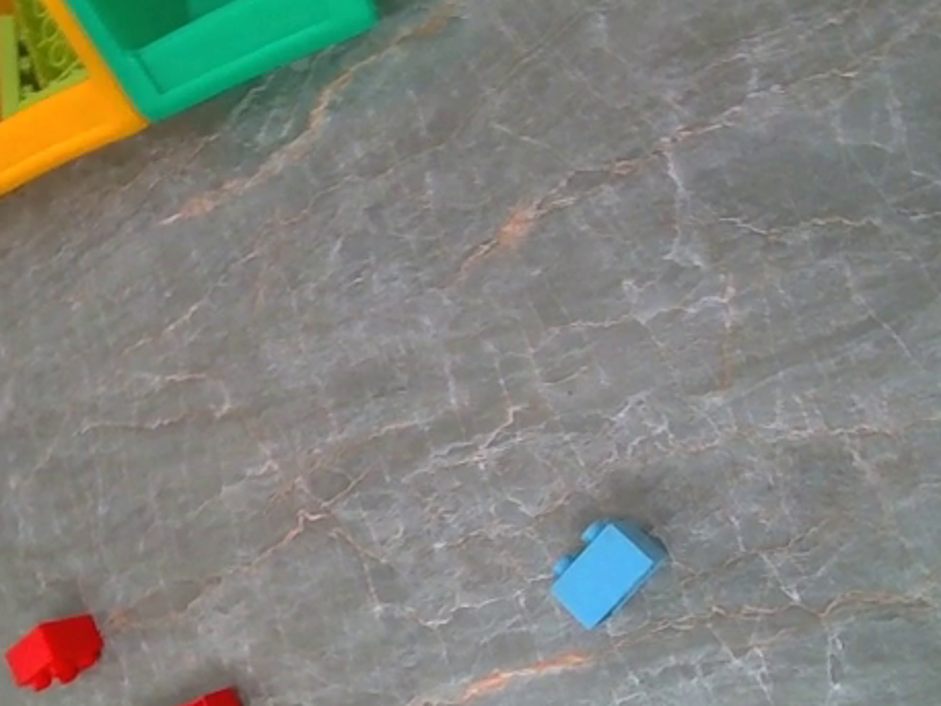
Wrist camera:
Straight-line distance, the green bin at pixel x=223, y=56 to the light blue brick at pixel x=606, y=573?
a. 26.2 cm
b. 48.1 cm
a
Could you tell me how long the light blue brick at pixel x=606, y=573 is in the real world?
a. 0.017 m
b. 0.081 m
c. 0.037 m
c
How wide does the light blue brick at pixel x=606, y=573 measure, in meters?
0.022 m.
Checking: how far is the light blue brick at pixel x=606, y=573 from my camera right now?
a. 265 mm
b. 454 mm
a
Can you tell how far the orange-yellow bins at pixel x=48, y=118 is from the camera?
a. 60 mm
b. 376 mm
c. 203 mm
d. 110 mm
b
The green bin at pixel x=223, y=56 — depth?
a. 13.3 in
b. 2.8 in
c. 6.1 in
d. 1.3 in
a
